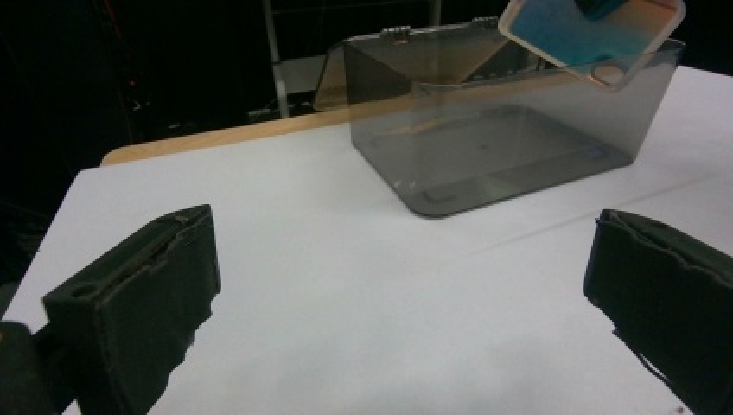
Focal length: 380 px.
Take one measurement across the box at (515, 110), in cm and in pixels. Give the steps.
True size ~ 25.4 cm
Opposite edges: (352, 129), (663, 94)
Apparent size = sqrt((663 - 352)**2 + (129 - 94)**2) = 313 px
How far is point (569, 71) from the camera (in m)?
0.245
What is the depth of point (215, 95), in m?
1.607
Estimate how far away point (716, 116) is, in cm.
40.6
